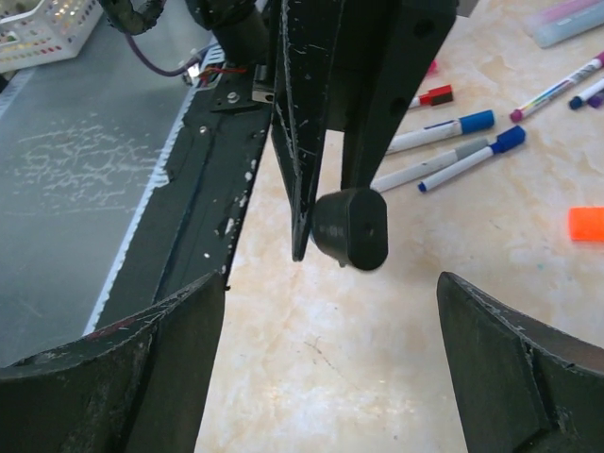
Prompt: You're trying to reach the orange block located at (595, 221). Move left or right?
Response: The orange block located at (595, 221)? right.

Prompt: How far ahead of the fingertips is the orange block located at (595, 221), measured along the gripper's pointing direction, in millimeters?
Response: Something like 114mm.

